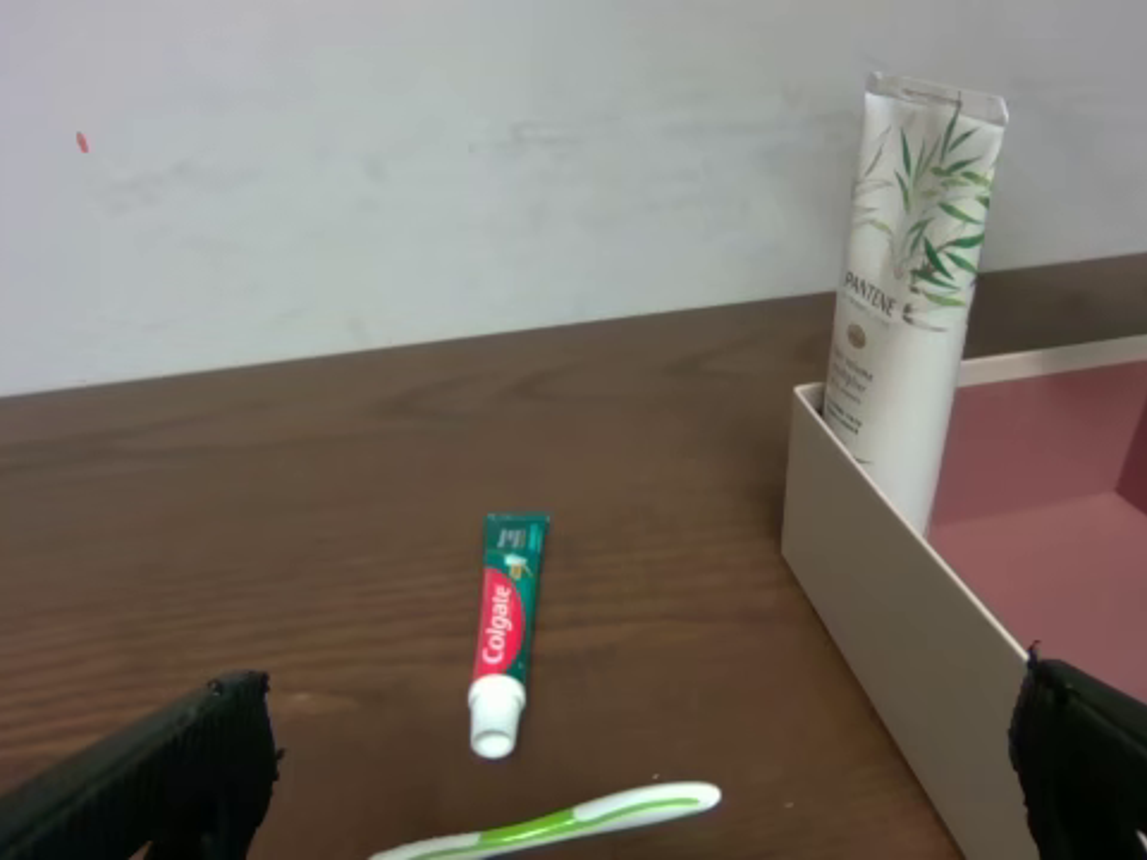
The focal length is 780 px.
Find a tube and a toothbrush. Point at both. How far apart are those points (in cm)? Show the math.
Tube: at (933, 142), depth: about 24.8 cm
Toothbrush: at (651, 803), depth: about 26.2 cm
Offset in the image plane: about 23.7 cm
Depth offset = 26.2 - 24.8 = 1.4 cm
Total distance = sqrt(offset in the image plane^2 + depth offset^2) = sqrt(23.7^2 + 1.4^2) = 23.7 cm
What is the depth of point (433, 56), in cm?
51.1
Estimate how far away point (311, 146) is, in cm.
52.2
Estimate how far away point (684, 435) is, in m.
0.477
